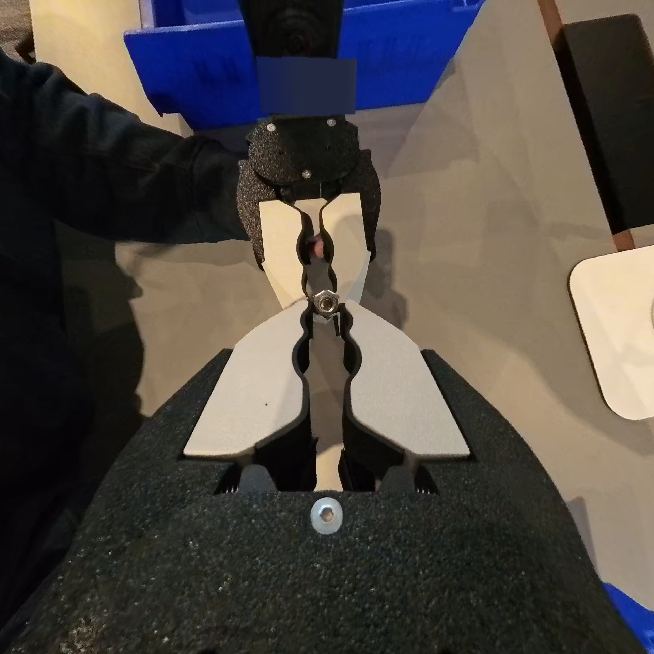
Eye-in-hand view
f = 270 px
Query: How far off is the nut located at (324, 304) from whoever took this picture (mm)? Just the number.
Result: 145
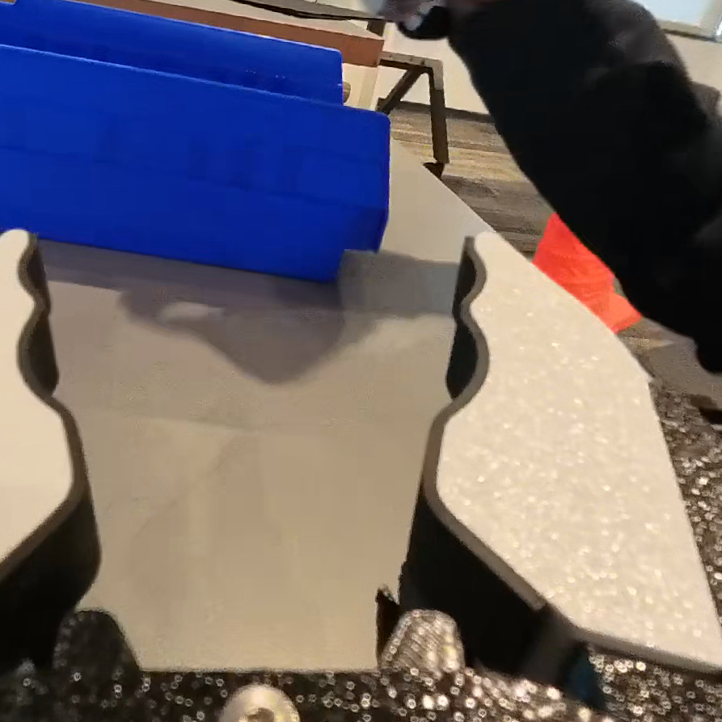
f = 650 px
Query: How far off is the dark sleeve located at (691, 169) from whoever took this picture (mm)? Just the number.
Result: 362
